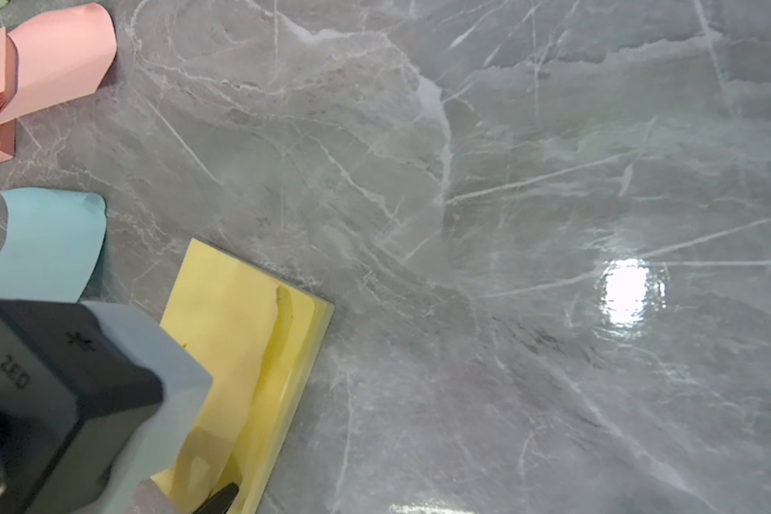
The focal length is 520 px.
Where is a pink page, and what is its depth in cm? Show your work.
Position in the image: (65, 40)
Edges: (32, 19), (60, 103)
Apparent span = √((60 − 32)² + (103 − 19)²) = 89 px
Physical span ≈ 5.3 cm
Depth = focal length × physical span ÷ apparent span = 520 × 5.3 ÷ 89 = 31.0 cm
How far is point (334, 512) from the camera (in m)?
0.22
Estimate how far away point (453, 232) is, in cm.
21.1
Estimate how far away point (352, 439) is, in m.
0.22
